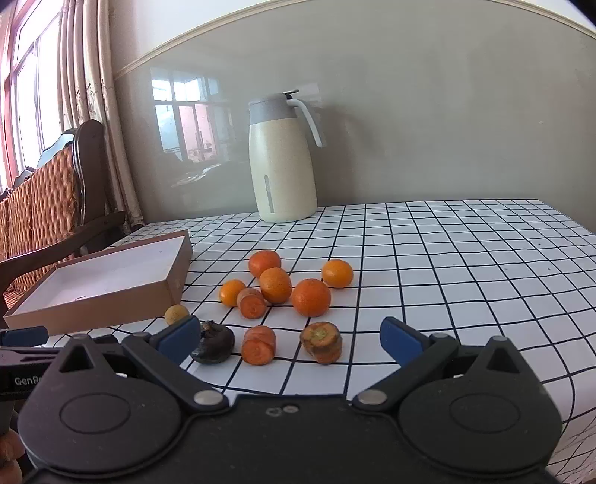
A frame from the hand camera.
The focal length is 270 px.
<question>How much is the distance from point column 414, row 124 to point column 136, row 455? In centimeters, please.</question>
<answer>67.9 centimeters.</answer>
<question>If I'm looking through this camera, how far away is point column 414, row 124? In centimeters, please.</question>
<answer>54.2 centimeters.</answer>
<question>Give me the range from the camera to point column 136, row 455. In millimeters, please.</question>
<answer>34 millimeters.</answer>
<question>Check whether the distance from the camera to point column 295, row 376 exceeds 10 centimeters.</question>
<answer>Yes.</answer>
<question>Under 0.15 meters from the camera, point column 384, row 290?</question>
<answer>No.</answer>
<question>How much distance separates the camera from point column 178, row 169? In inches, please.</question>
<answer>29.5 inches.</answer>
